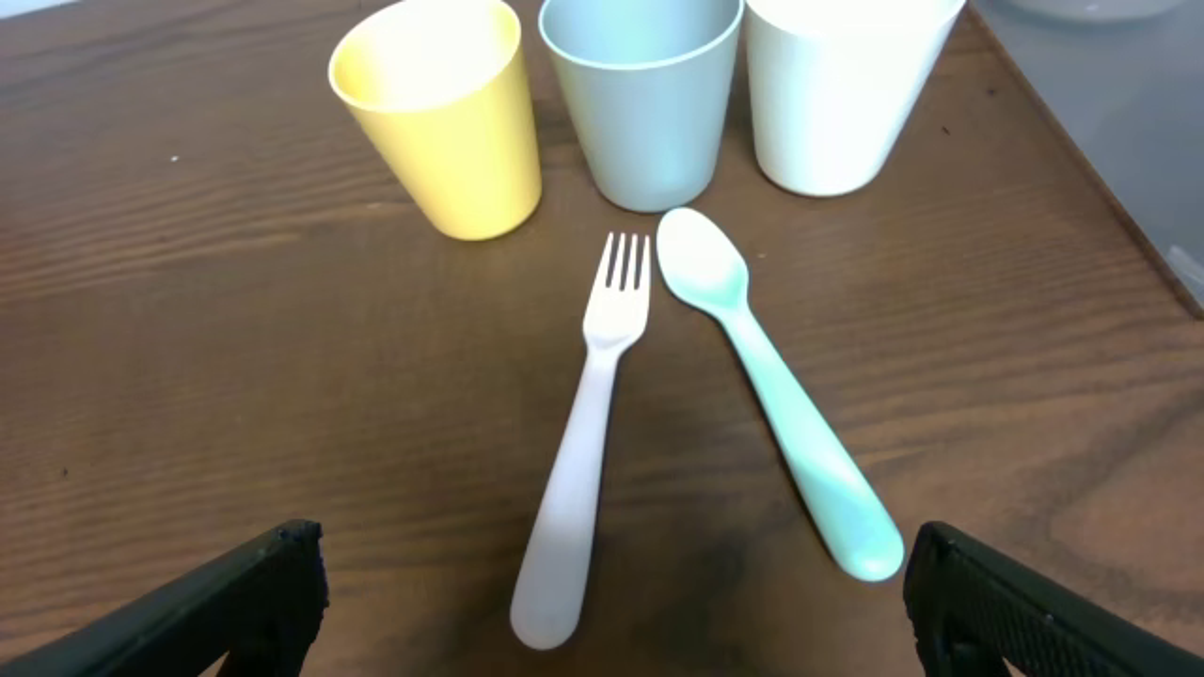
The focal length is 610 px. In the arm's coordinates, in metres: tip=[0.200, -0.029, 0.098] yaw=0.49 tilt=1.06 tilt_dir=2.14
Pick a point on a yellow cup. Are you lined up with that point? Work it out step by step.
Yellow cup: at (427, 74)
Spot straight below the gripper: (648, 650)
Offset right in the picture ≈ -0.087 m
Offset up in the picture ≈ 0.220 m
Picture right, in the arm's axes = (cos(yaw), sin(yaw)) = (cos(0.49), sin(0.49)) = (0.882, 0.471)
Picture up, in the arm's axes = (-sin(yaw), cos(yaw)) = (-0.471, 0.882)
Move = offset right × picture right + offset up × picture up = -0.087 × (0.882, 0.471) + 0.220 × (-0.471, 0.882) = (-0.180, 0.153) m
Target = tip + move = (0.200, -0.029) + (-0.180, 0.153) = (0.020, 0.124) m
Length of the move = √((-0.180)² + 0.153²) = 0.236 m
Lined up (within 0.02 m)? 0.236 ≥ 0.02, so no
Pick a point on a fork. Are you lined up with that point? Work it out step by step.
Fork: at (550, 589)
Spot straight below the gripper: (648, 650)
Offset right in the picture ≈ -0.030 m
Offset up in the picture ≈ 0.017 m
Picture right, in the arm's axes = (cos(yaw), sin(yaw)) = (cos(0.49), sin(0.49)) = (0.882, 0.471)
Picture up, in the arm's axes = (-sin(yaw), cos(yaw)) = (-0.471, 0.882)
Move = offset right × picture right + offset up × picture up = -0.030 × (0.882, 0.471) + 0.017 × (-0.471, 0.882) = (-0.034, 0.001) m
Target = tip + move = (0.200, -0.029) + (-0.034, 0.001) = (0.166, -0.028) m
Length of the move = √((-0.034)² + 0.001²) = 0.034 m
Lined up (within 0.02 m)? 0.034 ≥ 0.02, so no
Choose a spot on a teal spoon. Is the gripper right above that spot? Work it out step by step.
Teal spoon: at (704, 269)
Spot straight below the gripper: (648, 650)
Offset right in the picture ≈ 0.027 m
Offset up in the picture ≈ 0.141 m
Picture right, in the arm's axes = (cos(yaw), sin(yaw)) = (cos(0.49), sin(0.49)) = (0.882, 0.471)
Picture up, in the arm's axes = (-sin(yaw), cos(yaw)) = (-0.471, 0.882)
Move = offset right × picture right + offset up × picture up = 0.027 × (0.882, 0.471) + 0.141 × (-0.471, 0.882) = (-0.043, 0.137) m
Target = tip + move = (0.200, -0.029) + (-0.043, 0.137) = (0.157, 0.108) m
Length of the move = √((-0.043)² + 0.137²) = 0.144 m
Lined up (within 0.02 m)? 0.144 ≥ 0.02, so no
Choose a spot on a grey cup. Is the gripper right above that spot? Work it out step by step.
Grey cup: at (663, 81)
Spot straight below the gripper: (648, 650)
Offset right in the picture ≈ 0.014 m
Offset up in the picture ≈ 0.171 m
Picture right, in the arm's axes = (cos(yaw), sin(yaw)) = (cos(0.49), sin(0.49)) = (0.882, 0.471)
Picture up, in the arm's axes = (-sin(yaw), cos(yaw)) = (-0.471, 0.882)
Move = offset right × picture right + offset up × picture up = 0.014 × (0.882, 0.471) + 0.171 × (-0.471, 0.882) = (-0.068, 0.157) m
Target = tip + move = (0.200, -0.029) + (-0.068, 0.157) = (0.132, 0.128) m
Length of the move = √((-0.068)² + 0.157²) = 0.171 m
Lined up (within 0.02 m)? 0.171 ≥ 0.02, so no
